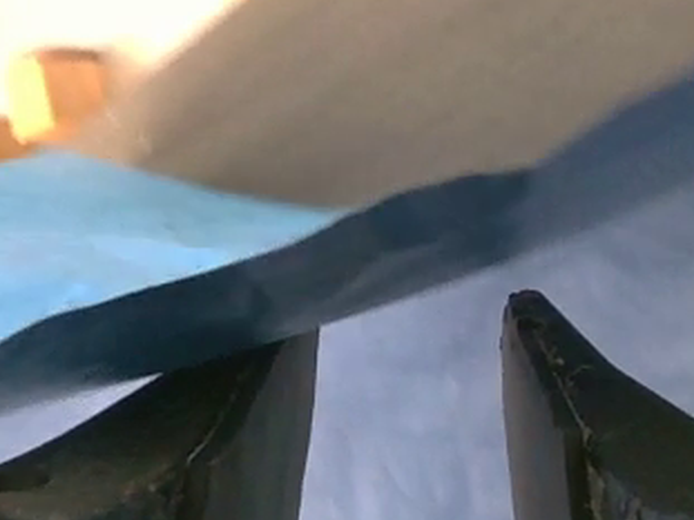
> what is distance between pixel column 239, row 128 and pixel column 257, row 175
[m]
Looks like 0.016 metres.
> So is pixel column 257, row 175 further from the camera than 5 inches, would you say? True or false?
true
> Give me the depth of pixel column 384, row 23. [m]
It's roughly 0.250 metres from the lens.
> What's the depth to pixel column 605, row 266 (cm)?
About 21.5 centimetres.
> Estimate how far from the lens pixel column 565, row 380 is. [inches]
About 4.0 inches from the camera.
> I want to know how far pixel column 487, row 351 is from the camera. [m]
0.240 metres.
